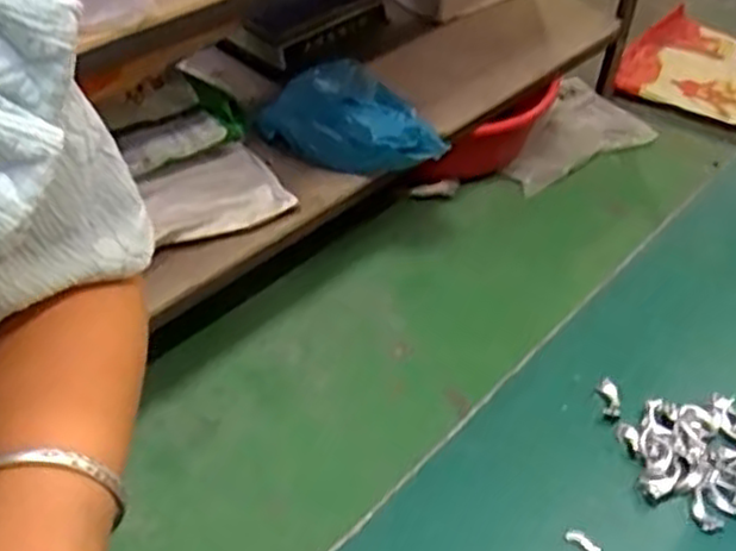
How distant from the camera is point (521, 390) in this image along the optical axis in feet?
1.209

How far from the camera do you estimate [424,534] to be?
318mm

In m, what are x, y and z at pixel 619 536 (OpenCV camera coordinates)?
(0.096, 0.099, 0.323)

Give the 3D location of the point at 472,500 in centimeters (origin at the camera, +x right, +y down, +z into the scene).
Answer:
(4.1, 8.8, 33.1)

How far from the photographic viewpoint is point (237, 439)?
1189 millimetres

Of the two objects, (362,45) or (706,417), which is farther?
(362,45)

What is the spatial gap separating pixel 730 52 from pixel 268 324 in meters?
1.255

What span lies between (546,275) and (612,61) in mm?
506

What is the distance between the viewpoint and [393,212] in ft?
5.085

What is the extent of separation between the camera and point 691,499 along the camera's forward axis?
33.2cm

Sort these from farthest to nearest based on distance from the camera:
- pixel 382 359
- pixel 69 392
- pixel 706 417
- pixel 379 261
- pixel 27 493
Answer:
pixel 379 261, pixel 382 359, pixel 706 417, pixel 69 392, pixel 27 493

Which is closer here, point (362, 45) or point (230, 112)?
point (230, 112)

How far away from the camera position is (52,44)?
228mm

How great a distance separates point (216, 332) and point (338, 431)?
268mm

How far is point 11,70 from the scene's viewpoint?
9.07 inches

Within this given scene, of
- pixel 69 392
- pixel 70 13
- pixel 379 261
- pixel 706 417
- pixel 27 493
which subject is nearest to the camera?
pixel 70 13

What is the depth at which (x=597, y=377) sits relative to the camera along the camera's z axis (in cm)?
37.2

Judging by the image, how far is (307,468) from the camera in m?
1.150

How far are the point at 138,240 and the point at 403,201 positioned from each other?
1.223 meters

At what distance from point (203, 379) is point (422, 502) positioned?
3.188ft

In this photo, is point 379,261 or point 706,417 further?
point 379,261

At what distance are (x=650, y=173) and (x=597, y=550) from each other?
1407mm

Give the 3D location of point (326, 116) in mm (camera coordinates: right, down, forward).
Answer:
(-62, -242, 1263)
